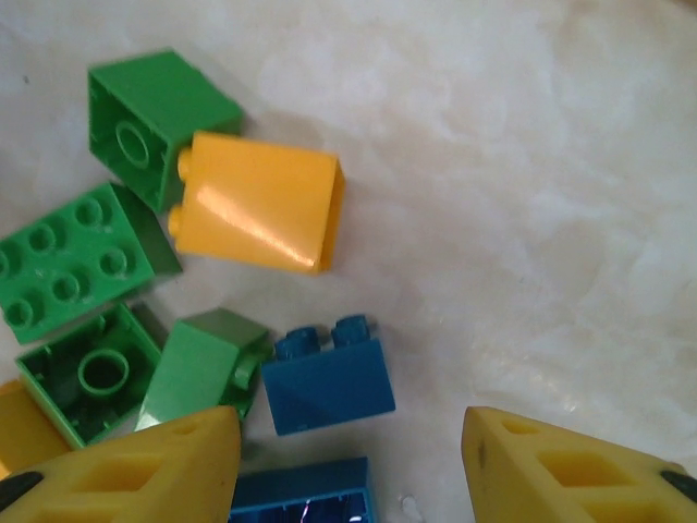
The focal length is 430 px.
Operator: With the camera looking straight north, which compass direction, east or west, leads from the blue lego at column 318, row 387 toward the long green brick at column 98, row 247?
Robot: west
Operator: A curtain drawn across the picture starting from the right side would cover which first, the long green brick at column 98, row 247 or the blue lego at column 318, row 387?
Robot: the blue lego
